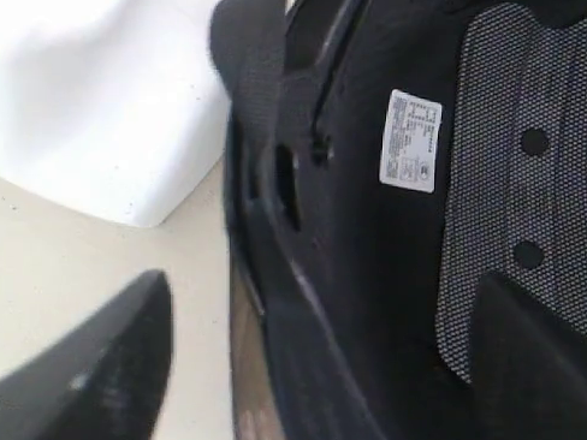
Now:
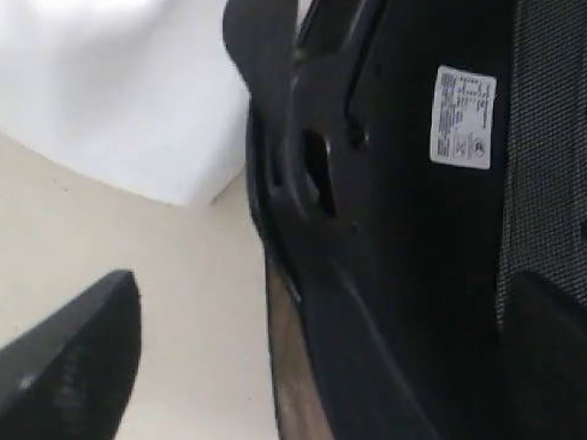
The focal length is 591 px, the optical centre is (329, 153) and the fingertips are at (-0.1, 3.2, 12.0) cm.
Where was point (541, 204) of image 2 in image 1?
[479, 228]
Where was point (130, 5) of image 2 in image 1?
[86, 20]
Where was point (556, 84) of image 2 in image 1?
[496, 114]
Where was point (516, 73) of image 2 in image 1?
[461, 102]
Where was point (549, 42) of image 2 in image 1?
[492, 74]
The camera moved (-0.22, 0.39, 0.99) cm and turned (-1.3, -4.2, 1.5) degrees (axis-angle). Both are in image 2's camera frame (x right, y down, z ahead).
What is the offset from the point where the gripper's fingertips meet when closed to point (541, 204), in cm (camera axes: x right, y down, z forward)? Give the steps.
Same point in image 1: (479, 228)
Lens distortion: small
With the camera's turn undone = (479, 228) rotated by (1.3, 4.2, -1.5) degrees = (527, 211)
Shift in x = 527 - 541 = -14 px
Pixels from centre = 527 - 329 = 198 px
Depth = (focal length * move right - pixels from centre * move ahead) / shift = (591 * (-0.22) - 198 * 0.99) / (-14) = (-130.02 - 196.02) / (-14) = -326.04 / (-14) = 23.3 cm
Right of the camera = (x - centre x) * depth / focal length = (541 - 329) * 23.3 / 591 = 8.4 cm
Down from the camera = (y - centre y) * depth / focal length = (204 - 153) * 23.3 / 591 = 2.0 cm
Offset = (right, down, depth) - fingertips = (8.4, 2.0, 23.3) - (-0.1, 3.2, 12.0) = (8.5, -1.2, 11.3) cm
Between the fingers? no
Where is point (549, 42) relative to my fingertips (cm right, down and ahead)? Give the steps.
Same point in image 1: (492, 74)
Lens distortion: small, but the parallax is too slight for a reliable depth
Depth ~ 24.4 cm
Right of the camera = (x - centre x) * depth / focal length = (549 - 329) * 24.4 / 591 = 9.1 cm
Down from the camera = (y - centre y) * depth / focal length = (42 - 153) * 24.4 / 591 = -4.6 cm
Offset = (right, down, depth) - fingertips = (9.1, -4.6, 24.4) - (-0.1, 3.2, 12.0) = (9.2, -7.8, 12.4) cm
Between the fingers? no
